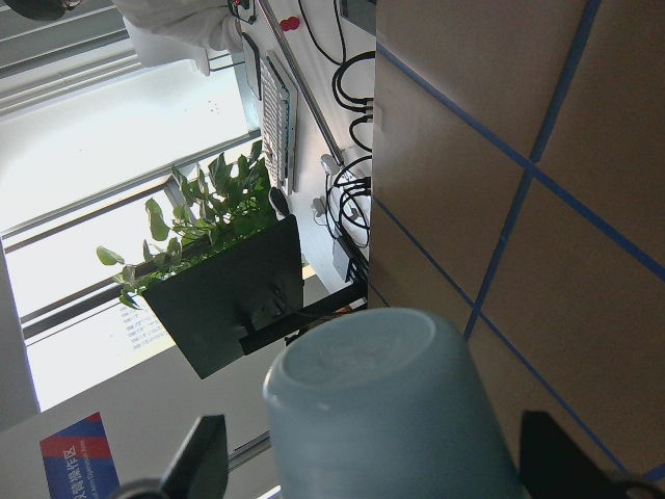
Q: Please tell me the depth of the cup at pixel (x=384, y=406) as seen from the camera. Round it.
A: 5 inches
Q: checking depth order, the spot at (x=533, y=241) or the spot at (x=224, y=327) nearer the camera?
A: the spot at (x=533, y=241)
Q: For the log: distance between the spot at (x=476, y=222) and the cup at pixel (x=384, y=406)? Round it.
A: 17 inches
